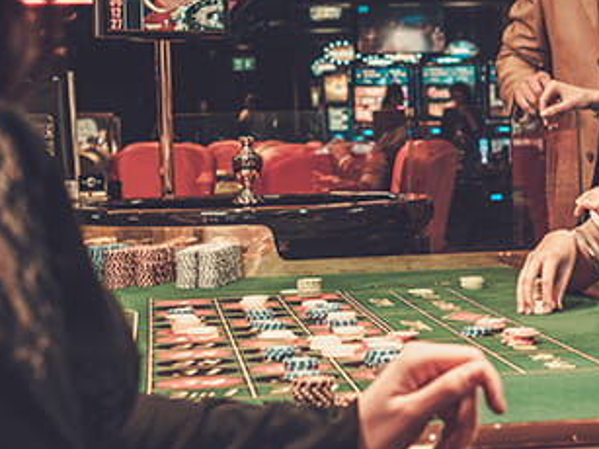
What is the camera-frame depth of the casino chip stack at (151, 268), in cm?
311.1
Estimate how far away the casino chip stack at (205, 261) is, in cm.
305.8
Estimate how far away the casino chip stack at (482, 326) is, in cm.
230.9
